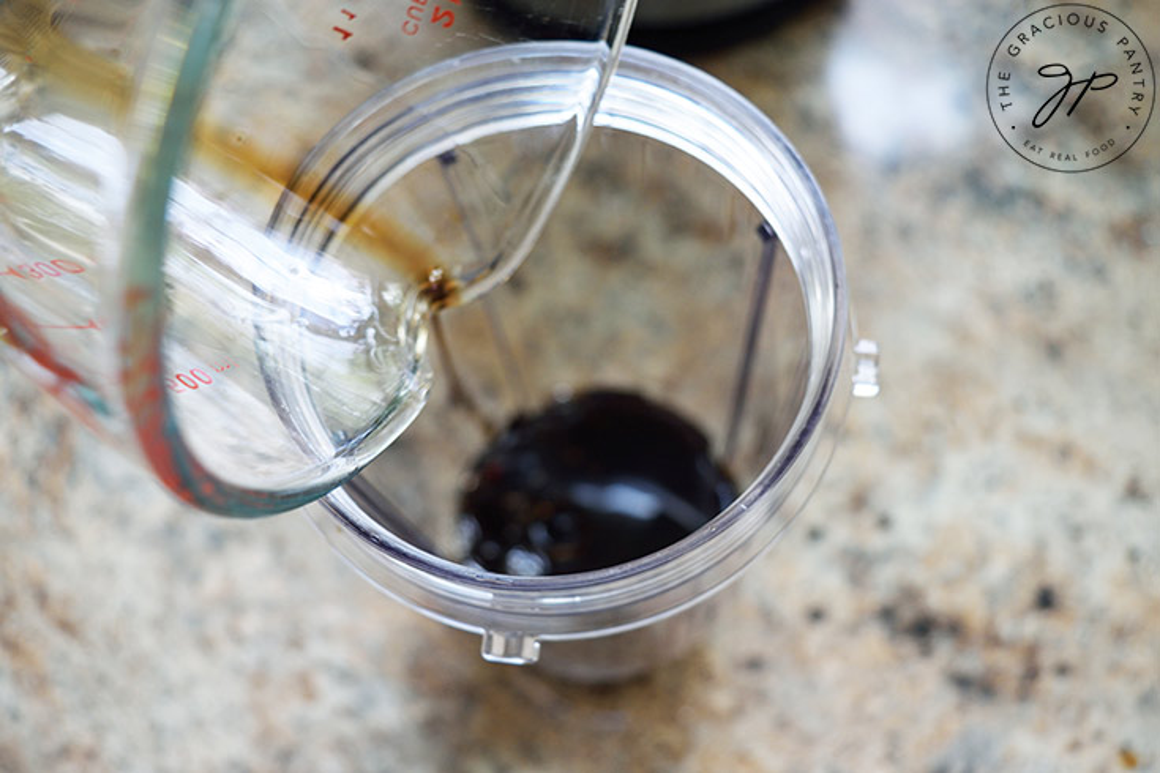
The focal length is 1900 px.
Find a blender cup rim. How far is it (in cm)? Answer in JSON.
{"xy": [750, 500], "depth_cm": 33.6}
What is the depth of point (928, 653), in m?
0.40
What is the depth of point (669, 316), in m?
0.44
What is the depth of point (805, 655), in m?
0.41
